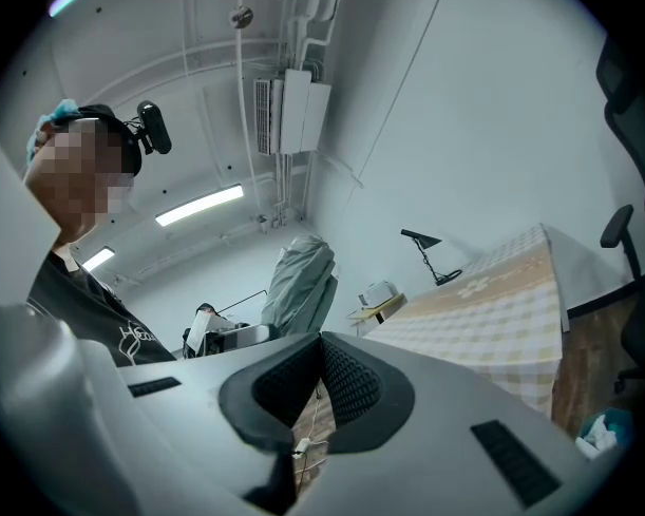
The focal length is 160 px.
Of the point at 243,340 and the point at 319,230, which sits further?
the point at 319,230

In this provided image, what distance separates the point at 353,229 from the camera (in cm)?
235.1

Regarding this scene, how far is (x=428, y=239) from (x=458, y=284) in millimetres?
398

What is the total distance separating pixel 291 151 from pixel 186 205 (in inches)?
58.66

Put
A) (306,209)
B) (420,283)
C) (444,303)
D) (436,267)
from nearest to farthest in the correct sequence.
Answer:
(444,303), (436,267), (420,283), (306,209)

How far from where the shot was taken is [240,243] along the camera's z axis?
3088 millimetres

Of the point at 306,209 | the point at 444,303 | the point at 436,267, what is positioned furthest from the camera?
the point at 306,209

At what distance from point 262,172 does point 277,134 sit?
3.037ft

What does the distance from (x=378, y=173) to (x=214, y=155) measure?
2.153 meters

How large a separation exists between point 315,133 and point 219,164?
4.674 feet

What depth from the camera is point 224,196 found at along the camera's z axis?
180.2 centimetres

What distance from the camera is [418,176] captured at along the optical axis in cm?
114.4

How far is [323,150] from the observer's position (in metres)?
2.131

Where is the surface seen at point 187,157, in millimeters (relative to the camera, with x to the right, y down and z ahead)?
(-1834, -1351, 1546)

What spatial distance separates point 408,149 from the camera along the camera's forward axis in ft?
3.608

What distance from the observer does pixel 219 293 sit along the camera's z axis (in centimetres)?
262.8

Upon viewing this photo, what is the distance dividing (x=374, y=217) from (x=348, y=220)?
55.1 centimetres

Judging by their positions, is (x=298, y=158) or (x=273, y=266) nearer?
(x=298, y=158)

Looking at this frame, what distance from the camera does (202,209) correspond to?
1.738m

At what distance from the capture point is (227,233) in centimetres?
271.2

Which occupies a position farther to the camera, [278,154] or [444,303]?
[278,154]

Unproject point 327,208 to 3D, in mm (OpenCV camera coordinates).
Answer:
(94, -880, 2751)

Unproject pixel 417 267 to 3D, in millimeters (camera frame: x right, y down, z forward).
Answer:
(1010, 105, 1557)
